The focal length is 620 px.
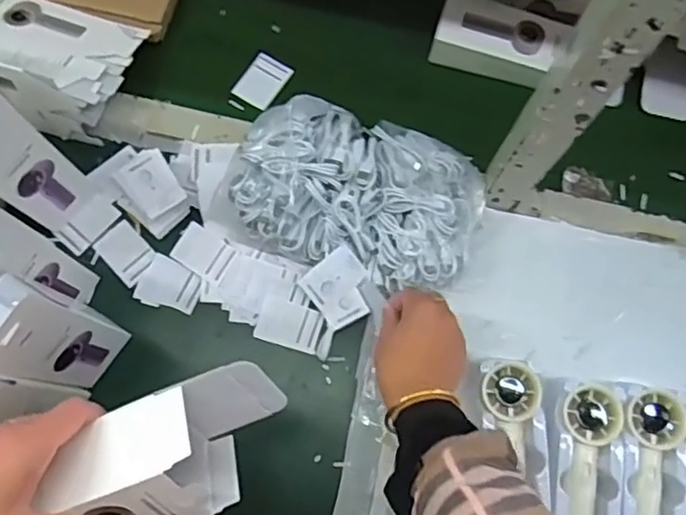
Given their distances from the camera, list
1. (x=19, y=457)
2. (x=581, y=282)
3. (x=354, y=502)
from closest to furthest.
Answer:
(x=19, y=457)
(x=354, y=502)
(x=581, y=282)

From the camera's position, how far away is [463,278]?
0.671 m

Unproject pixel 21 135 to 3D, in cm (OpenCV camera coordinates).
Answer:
(-28.8, -10.9, 55.3)

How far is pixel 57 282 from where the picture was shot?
1.969ft

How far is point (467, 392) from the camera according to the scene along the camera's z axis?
60.2 cm

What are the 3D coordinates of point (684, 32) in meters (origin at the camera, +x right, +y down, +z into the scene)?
(0.394, -0.259, 0.711)

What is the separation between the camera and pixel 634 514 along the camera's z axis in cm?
57.7

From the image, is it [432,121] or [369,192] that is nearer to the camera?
[369,192]

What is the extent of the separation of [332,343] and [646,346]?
1.133 feet

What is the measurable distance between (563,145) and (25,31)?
2.008ft

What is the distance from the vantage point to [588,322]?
0.682 meters

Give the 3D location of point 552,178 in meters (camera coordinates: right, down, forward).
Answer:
(0.247, -0.093, 0.725)

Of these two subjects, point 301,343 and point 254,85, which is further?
point 254,85

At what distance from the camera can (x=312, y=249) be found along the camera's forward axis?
0.657 m

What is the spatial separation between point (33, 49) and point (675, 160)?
0.771 metres

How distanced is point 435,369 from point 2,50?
593mm

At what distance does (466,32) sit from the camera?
0.714m

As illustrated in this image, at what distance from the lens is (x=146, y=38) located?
73.5 cm

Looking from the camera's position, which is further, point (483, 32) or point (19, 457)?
point (483, 32)

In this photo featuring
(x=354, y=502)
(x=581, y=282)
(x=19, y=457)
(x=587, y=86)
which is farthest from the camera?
(x=581, y=282)

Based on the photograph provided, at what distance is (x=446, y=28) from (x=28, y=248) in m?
0.504

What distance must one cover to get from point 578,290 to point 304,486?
36.7cm

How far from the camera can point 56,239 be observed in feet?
2.256
